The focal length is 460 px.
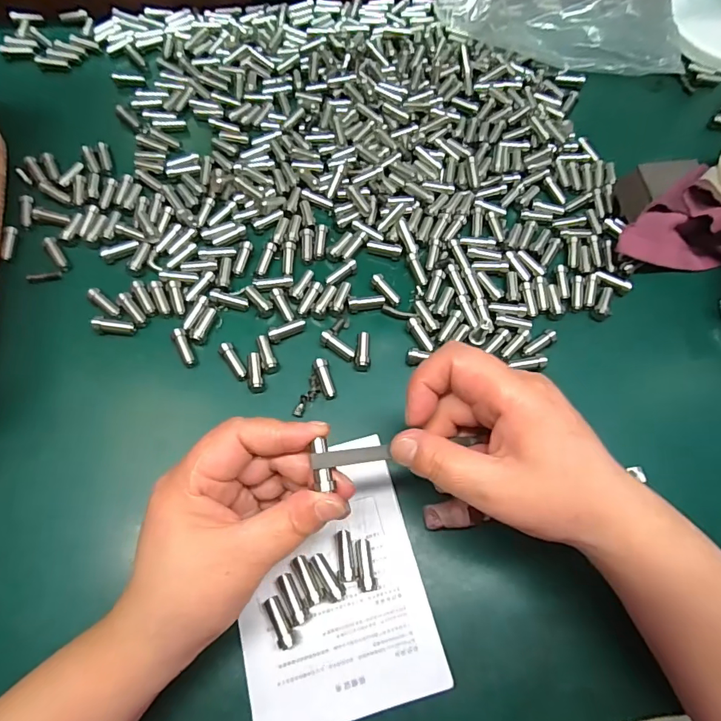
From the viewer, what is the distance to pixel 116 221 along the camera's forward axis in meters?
0.349

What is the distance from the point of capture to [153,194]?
36.2 centimetres

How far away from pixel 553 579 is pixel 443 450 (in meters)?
0.121

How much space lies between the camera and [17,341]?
308 millimetres

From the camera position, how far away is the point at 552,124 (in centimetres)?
40.6

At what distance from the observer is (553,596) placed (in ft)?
0.844

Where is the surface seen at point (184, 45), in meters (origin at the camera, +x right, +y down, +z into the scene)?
(-0.167, -0.298, 0.435)

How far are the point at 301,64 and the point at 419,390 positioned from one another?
364 millimetres

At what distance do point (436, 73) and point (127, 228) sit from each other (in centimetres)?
30.9

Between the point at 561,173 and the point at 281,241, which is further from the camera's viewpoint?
the point at 561,173

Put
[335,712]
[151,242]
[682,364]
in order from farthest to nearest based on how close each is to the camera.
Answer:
[682,364]
[151,242]
[335,712]

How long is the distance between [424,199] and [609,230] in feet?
0.495

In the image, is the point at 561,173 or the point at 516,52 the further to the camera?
the point at 516,52

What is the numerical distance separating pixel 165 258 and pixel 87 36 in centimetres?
27.2

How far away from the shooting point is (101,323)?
1.008ft

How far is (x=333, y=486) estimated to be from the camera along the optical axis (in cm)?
21.1

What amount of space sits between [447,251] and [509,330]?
79 millimetres

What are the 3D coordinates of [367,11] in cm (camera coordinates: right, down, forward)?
(0.7, -35.4, 47.1)

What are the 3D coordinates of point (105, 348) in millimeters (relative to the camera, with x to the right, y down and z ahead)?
(-175, -8, 312)

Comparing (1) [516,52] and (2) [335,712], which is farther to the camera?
(1) [516,52]

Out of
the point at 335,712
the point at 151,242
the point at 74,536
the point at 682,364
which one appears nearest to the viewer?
the point at 335,712

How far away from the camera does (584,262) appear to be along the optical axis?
0.357 meters

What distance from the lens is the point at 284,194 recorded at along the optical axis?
1.208 ft
